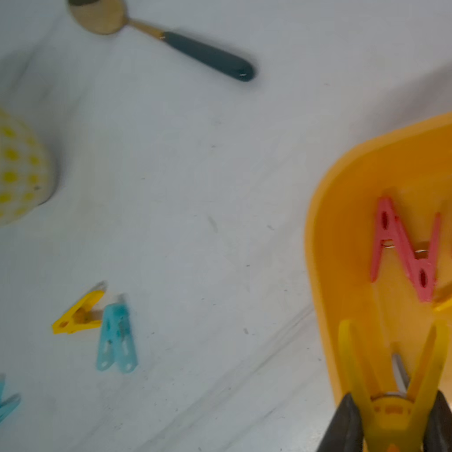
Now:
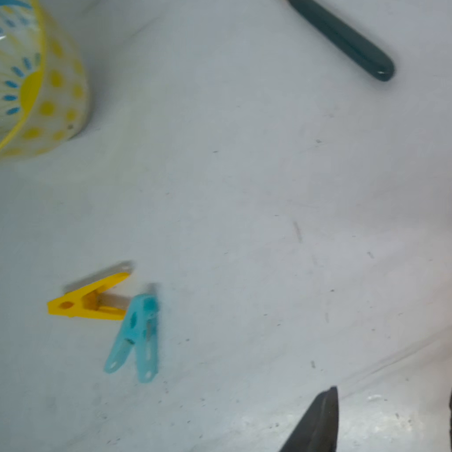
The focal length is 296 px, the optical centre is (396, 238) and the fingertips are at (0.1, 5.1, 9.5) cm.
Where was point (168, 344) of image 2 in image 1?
[140, 340]
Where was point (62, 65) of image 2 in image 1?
[15, 143]
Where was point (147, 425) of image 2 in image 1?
[138, 408]
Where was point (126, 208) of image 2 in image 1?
[93, 241]
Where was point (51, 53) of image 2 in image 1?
[3, 136]
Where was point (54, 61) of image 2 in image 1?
[7, 141]
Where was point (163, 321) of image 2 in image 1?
[134, 322]
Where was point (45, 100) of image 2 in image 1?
[6, 171]
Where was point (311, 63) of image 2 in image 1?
[194, 86]
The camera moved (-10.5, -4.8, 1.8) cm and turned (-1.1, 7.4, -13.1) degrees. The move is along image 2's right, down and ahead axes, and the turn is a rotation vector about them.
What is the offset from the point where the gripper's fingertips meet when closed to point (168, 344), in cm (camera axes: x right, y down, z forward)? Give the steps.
Match in image 1: (140, 340)
Lens distortion: small
Corrected for the turn = (140, 340) rotated by (1.1, -7.4, 13.1) degrees = (47, 274)
Shift in x = 47 − 168 = -121 px
Pixels from centre = 47 − 396 = -349 px
Depth = (focal length × move right − pixels from centre × move ahead) ÷ shift = (296 × (-10.5) − (-349) × 1.8) ÷ (-121) = (-3108 − (-628.2)) ÷ (-121) = -2479.8 ÷ (-121) = 20.5 cm
Right of the camera ≈ -15.8 cm
Down from the camera ≈ 6.9 cm
From the fingertips = (right, down, depth) − fingertips = (-15.8, 6.9, 20.5) − (0.1, 5.1, 9.5) = (-15.9, 1.8, 11.0) cm
Between the fingers? no
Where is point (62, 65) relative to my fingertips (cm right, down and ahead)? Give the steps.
Match in image 1: (15, 143)
Lens distortion: small
Corrected for the turn = (15, 143) rotated by (1.1, -7.4, 13.1) degrees = (-70, 9)
Shift in x = -70 − 62 = -132 px
Pixels from centre = -70 − 396 = -466 px
Depth = (focal length × move right − pixels from centre × move ahead) ÷ shift = (296 × (-10.5) − (-466) × 1.8) ÷ (-132) = (-3108 − (-838.8)) ÷ (-132) = -2269.2 ÷ (-132) = 17.2 cm
Right of the camera ≈ -19.5 cm
Down from the camera ≈ -9.4 cm
From the fingertips = (right, down, depth) − fingertips = (-19.5, -9.4, 17.2) − (0.1, 5.1, 9.5) = (-19.6, -14.5, 7.7) cm
Between the fingers? no
